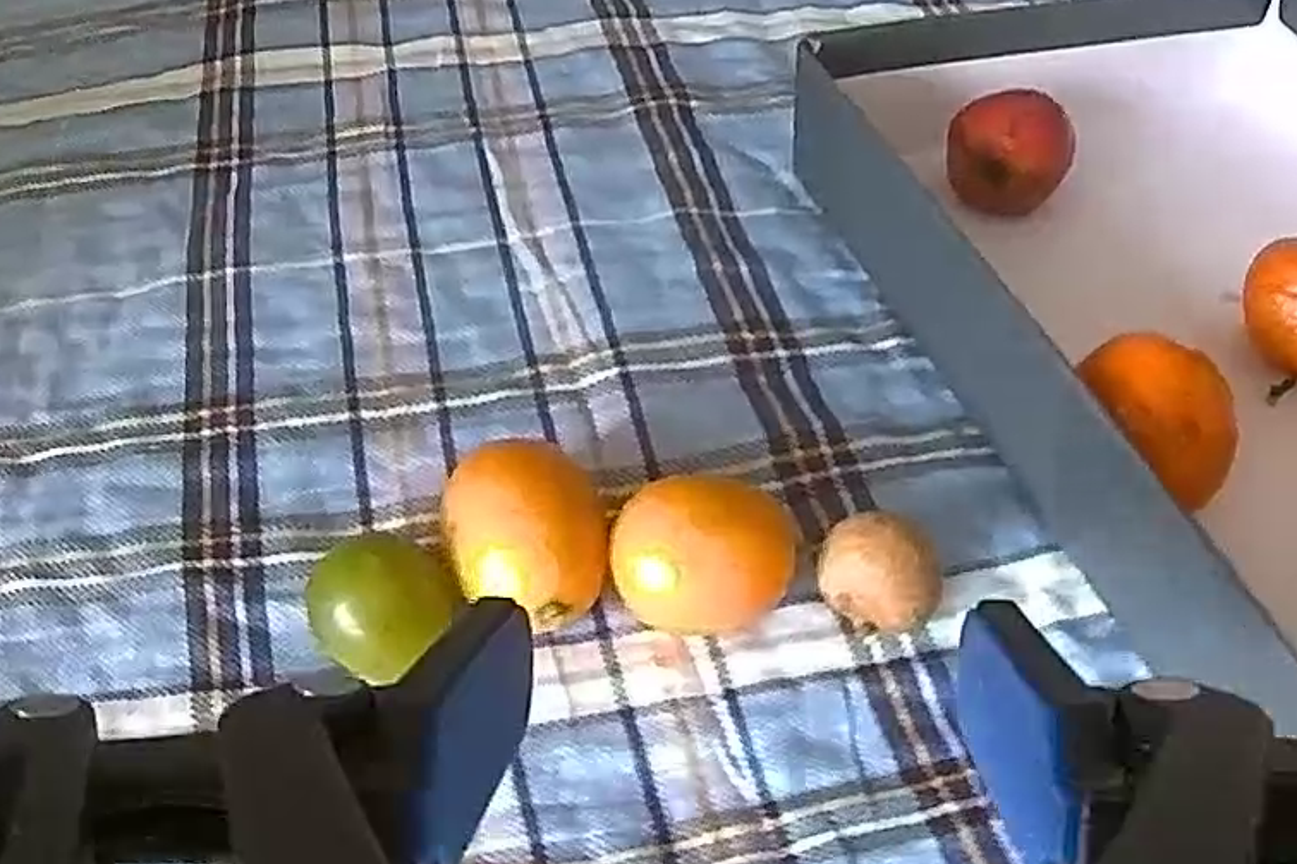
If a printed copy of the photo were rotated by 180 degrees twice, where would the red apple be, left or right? right
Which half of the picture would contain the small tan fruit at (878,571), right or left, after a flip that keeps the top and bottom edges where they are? left
